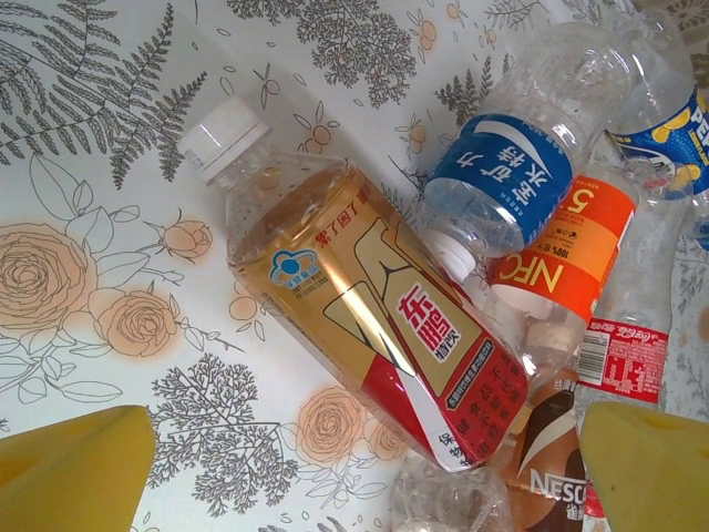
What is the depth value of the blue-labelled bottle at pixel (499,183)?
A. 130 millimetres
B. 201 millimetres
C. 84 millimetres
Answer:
B
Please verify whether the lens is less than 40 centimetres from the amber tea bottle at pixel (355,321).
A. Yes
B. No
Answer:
A
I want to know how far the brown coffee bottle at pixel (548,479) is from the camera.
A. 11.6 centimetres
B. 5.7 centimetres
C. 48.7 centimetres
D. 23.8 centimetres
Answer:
D
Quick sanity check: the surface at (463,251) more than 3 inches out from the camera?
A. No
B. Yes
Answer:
B
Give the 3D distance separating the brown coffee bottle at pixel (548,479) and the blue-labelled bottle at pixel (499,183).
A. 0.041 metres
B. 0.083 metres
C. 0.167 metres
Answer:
C
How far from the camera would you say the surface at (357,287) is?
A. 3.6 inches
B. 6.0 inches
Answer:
B
